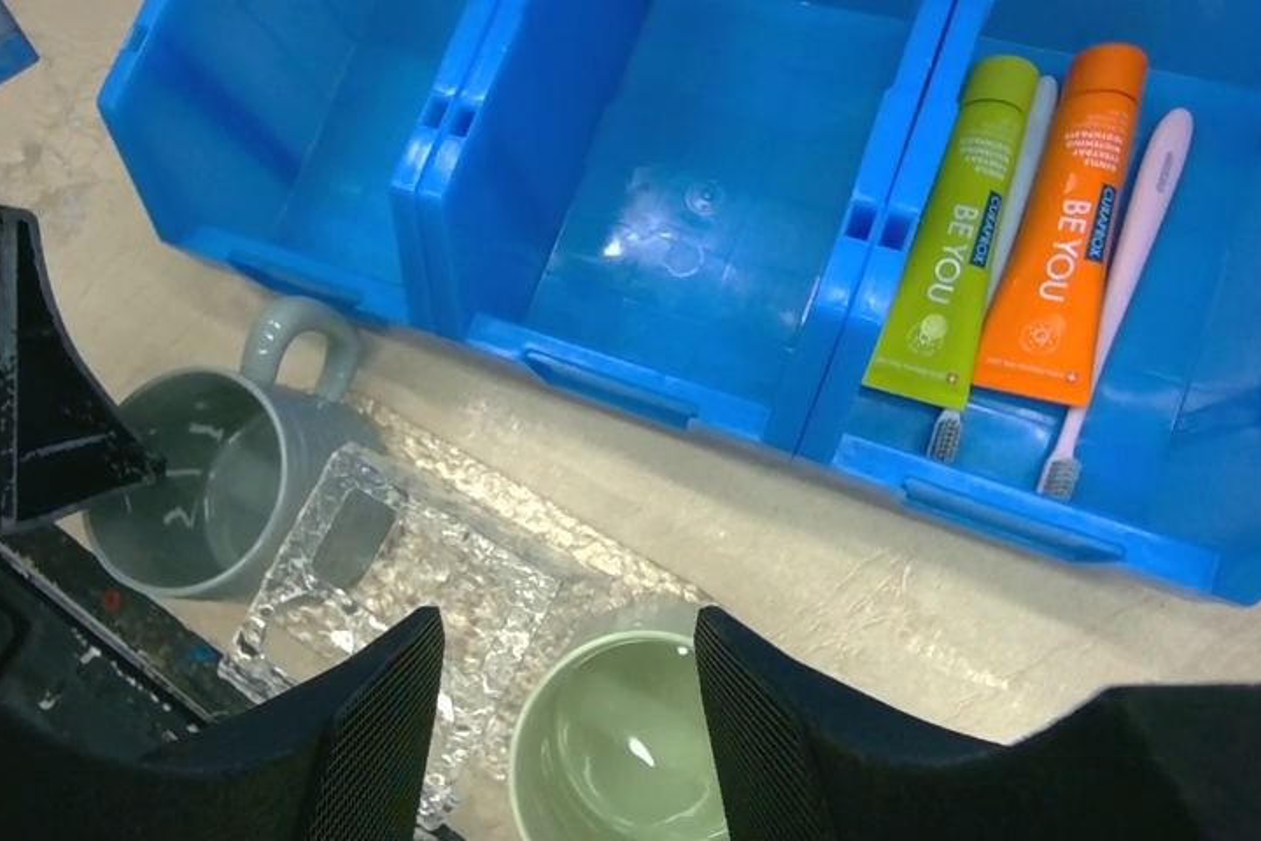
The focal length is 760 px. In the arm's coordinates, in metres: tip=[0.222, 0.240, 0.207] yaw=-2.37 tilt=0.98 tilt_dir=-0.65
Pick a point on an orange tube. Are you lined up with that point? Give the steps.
Orange tube: pixel (1039, 340)
Where the gripper would land if lowered straight down: (646, 614)
Offset right in the picture ≈ 0.158 m
Offset up in the picture ≈ 0.108 m
Picture right, in the arm's axes = (cos(yaw), sin(yaw)) = (cos(-2.37), sin(-2.37)) = (-0.717, -0.697)
Picture up, in the arm's axes = (-sin(yaw), cos(yaw)) = (0.697, -0.717)
Move = offset right · picture right + offset up · picture up = 0.158 · (-0.717, -0.697) + 0.108 · (0.697, -0.717) = (-0.038, -0.188) m
Goal = tip + move = (0.222, 0.240) + (-0.038, -0.188) = (0.184, 0.052) m
Distance to move = √((-0.038)² + (-0.188)²) = 0.192 m
Lined up (within 0.02 m)? 0.192 ≥ 0.02, so no
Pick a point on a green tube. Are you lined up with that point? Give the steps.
Green tube: pixel (920, 368)
Where the gripper would land if lowered straight down: (646, 614)
Offset right in the picture ≈ 0.111 m
Offset up in the picture ≈ 0.098 m
Picture right, in the arm's axes = (cos(yaw), sin(yaw)) = (cos(-2.37), sin(-2.37)) = (-0.717, -0.697)
Picture up, in the arm's axes = (-sin(yaw), cos(yaw)) = (0.697, -0.717)
Move = offset right · picture right + offset up · picture up = 0.111 · (-0.717, -0.697) + 0.098 · (0.697, -0.717) = (-0.011, -0.148) m
Goal = tip + move = (0.222, 0.240) + (-0.011, -0.148) = (0.211, 0.092) m
Distance to move = √((-0.011)² + (-0.148)²) = 0.148 m
Lined up (within 0.02 m)? 0.148 ≥ 0.02, so no
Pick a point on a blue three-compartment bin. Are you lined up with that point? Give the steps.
Blue three-compartment bin: pixel (596, 184)
Where the gripper would land if lowered straight down: (646, 614)
Offset right in the picture ≈ -0.027 m
Offset up in the picture ≈ 0.206 m
Picture right, in the arm's axes = (cos(yaw), sin(yaw)) = (cos(-2.37), sin(-2.37)) = (-0.717, -0.697)
Picture up, in the arm's axes = (-sin(yaw), cos(yaw)) = (0.697, -0.717)
Move = offset right · picture right + offset up · picture up = -0.027 · (-0.717, -0.697) + 0.206 · (0.697, -0.717) = (0.163, -0.129) m
Goal = tip + move = (0.222, 0.240) + (0.163, -0.129) = (0.385, 0.111) m
Distance to move = √(0.163² + (-0.129)²) = 0.208 m
Lined up (within 0.02 m)? 0.208 ≥ 0.02, so no
